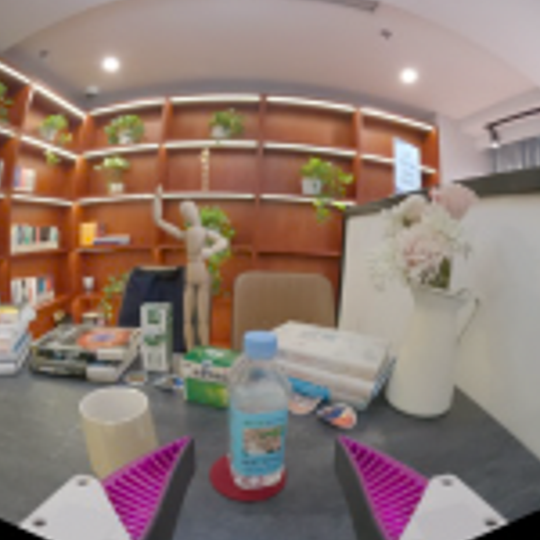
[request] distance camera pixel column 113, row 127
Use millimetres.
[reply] I'd estimate 2234 mm.
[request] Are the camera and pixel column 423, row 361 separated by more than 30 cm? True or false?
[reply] true
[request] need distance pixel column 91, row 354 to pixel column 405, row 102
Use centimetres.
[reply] About 288.4 cm.
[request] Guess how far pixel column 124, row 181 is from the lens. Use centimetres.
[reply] About 242.7 cm.
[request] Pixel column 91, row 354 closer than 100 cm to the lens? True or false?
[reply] true
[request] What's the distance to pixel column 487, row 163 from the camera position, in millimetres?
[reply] Roughly 2320 mm from the viewpoint.
